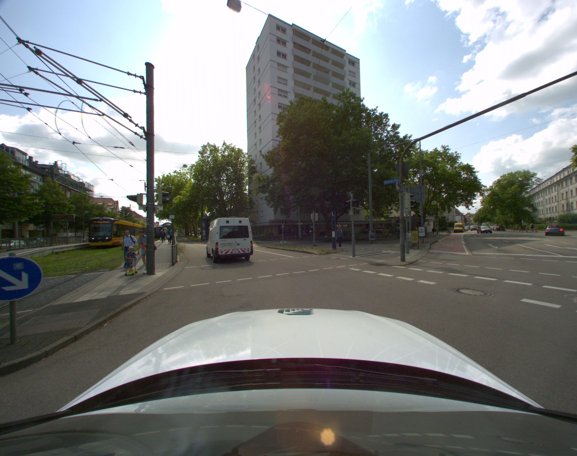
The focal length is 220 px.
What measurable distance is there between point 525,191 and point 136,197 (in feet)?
308

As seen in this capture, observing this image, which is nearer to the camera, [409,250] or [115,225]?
[409,250]

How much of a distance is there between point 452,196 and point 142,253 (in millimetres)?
43868

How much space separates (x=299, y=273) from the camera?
8178 mm

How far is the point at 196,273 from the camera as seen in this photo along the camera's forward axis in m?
8.56

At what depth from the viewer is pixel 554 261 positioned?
914 centimetres

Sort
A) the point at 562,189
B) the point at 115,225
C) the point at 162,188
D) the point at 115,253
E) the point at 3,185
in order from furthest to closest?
the point at 562,189, the point at 162,188, the point at 3,185, the point at 115,225, the point at 115,253

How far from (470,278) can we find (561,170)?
89010 millimetres

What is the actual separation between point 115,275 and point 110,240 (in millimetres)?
20176

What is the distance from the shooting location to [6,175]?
2814 cm

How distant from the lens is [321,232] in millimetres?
49591

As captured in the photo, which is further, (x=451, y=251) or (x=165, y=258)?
(x=451, y=251)

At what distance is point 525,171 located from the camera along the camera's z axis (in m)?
60.8

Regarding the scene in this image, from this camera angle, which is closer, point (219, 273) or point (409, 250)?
point (219, 273)

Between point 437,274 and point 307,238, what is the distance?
33.5m

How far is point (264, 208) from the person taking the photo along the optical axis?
1899 inches

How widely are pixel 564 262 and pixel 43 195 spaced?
67211mm

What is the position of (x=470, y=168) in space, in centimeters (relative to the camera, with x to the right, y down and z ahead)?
(3096, -1000, 3752)

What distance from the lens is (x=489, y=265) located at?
28.4 feet

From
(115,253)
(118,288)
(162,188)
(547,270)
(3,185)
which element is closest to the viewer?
(118,288)

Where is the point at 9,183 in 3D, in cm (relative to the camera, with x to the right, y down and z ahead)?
(-3659, -551, 2795)

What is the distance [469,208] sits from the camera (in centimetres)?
3800

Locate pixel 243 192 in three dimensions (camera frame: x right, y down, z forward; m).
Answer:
(-13.28, -9.33, 59.01)
